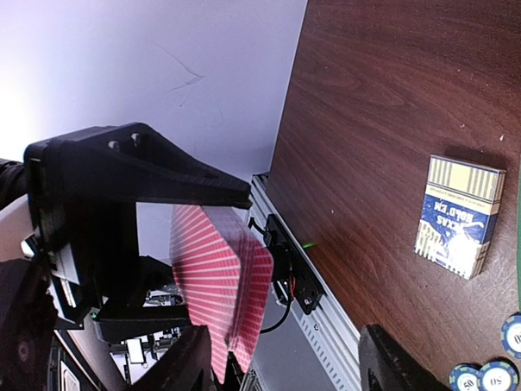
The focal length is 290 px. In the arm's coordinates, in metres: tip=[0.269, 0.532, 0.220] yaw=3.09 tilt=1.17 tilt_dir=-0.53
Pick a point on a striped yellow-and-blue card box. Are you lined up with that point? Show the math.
Striped yellow-and-blue card box: pixel (462, 197)
Going straight down, the gripper lands at: (511, 254)
Gap right in the picture ≈ -0.036 m
Gap up in the picture ≈ 0.046 m
Picture right, in the arm's axes = (cos(yaw), sin(yaw)) = (cos(3.09), sin(3.09)) = (-0.999, 0.052)
Picture up, in the arm's axes = (-sin(yaw), cos(yaw)) = (-0.052, -0.999)
Move = gap right * picture right + gap up * picture up = -0.036 * (-0.999, 0.052) + 0.046 * (-0.052, -0.999) = (0.034, -0.048) m
Target = tip + move = (0.269, 0.532) + (0.034, -0.048) = (0.303, 0.484) m
Distance to move = sqrt(0.034^2 + (-0.048)^2) = 0.059 m
Lined up (within 0.02 m)? 0.059 >= 0.02, so no
